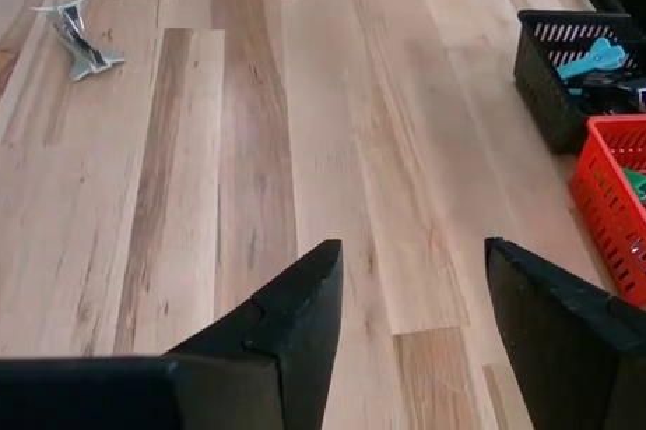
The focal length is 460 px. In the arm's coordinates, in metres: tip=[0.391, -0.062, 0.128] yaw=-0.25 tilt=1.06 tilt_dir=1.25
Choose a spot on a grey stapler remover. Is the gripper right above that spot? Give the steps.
Grey stapler remover: at (77, 35)
Where the gripper would land: (362, 401)
Error right in the image ≈ -0.207 m
Error up in the image ≈ 0.217 m
Image right, in the arm's axes = (cos(yaw), sin(yaw)) = (cos(-0.25), sin(-0.25)) = (0.969, -0.247)
Image up, in the arm's axes = (-sin(yaw), cos(yaw)) = (0.247, 0.969)
Move = error right · image right + error up · image up = -0.207 · (0.969, -0.247) + 0.217 · (0.247, 0.969) = (-0.147, 0.261) m
New position = tip + move = (0.391, -0.062) + (-0.147, 0.261) = (0.244, 0.199) m
Distance to move = √((-0.147)² + 0.261²) = 0.300 m
Lined up (within 0.02 m)? 0.300 ≥ 0.02, so no
